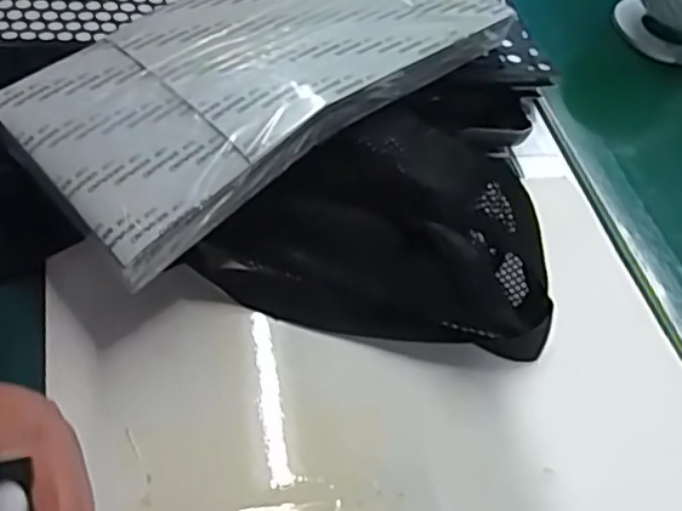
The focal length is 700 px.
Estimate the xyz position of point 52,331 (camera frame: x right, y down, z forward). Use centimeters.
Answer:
(-15.2, 3.9, 36.0)

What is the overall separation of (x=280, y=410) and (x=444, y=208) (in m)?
0.137

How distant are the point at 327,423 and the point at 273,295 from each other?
2.86 inches

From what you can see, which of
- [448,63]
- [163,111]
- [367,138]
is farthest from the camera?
[448,63]

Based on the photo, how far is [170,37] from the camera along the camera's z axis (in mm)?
389

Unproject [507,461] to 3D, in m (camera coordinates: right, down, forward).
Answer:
(0.080, 0.100, 0.379)

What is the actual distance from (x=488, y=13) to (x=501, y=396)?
24.7 centimetres

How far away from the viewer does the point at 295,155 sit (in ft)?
1.236

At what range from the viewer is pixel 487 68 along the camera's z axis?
0.497m

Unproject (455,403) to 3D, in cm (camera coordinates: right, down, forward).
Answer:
(5.7, 7.4, 38.9)

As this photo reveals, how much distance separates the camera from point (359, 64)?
1.292 ft

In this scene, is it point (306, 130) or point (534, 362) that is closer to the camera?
point (306, 130)

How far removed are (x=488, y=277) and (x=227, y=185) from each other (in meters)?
0.147

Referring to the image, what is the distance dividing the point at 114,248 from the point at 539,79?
0.344 m

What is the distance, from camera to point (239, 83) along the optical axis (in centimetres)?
37.2

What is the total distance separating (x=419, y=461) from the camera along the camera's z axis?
14.40 inches

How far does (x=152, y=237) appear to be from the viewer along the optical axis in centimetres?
33.0

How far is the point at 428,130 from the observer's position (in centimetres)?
41.6

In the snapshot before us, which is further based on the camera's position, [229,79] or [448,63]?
[448,63]

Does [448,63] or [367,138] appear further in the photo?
[448,63]

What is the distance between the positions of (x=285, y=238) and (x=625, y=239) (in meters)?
0.238

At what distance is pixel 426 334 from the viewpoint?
0.393m

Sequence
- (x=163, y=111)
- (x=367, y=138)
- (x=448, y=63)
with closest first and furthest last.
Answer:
1. (x=163, y=111)
2. (x=367, y=138)
3. (x=448, y=63)
